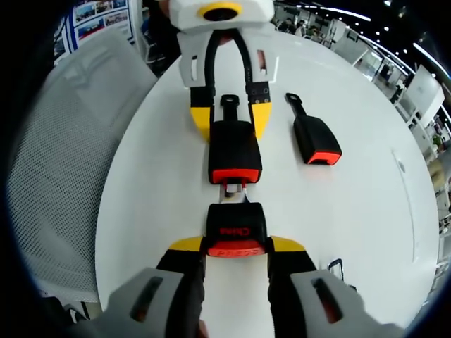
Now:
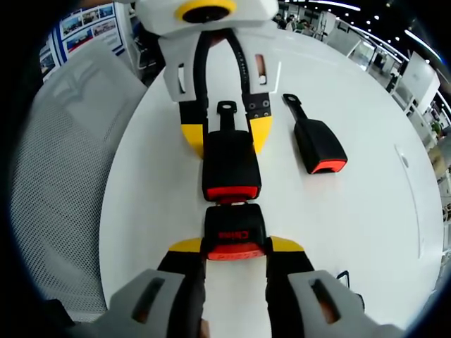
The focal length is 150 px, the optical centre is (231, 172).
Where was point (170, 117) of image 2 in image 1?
[177, 105]
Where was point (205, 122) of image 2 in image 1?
[212, 107]
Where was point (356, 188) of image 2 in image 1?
[351, 183]
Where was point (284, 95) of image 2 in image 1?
[286, 94]
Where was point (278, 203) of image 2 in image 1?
[275, 188]
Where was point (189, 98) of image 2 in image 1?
[199, 84]
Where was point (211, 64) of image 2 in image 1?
[219, 61]
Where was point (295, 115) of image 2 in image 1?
[295, 112]
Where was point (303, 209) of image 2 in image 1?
[298, 195]
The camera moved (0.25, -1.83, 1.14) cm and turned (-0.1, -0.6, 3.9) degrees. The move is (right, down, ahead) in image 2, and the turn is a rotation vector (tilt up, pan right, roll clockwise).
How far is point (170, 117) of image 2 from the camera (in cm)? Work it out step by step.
In image 1: (177, 105)
Lens distortion: too large to triangulate
Depth by eye ≈ 20.3 cm
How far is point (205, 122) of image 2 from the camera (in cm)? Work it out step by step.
In image 1: (212, 107)
Lens distortion: too large to triangulate
Depth by eye ≈ 13.2 cm
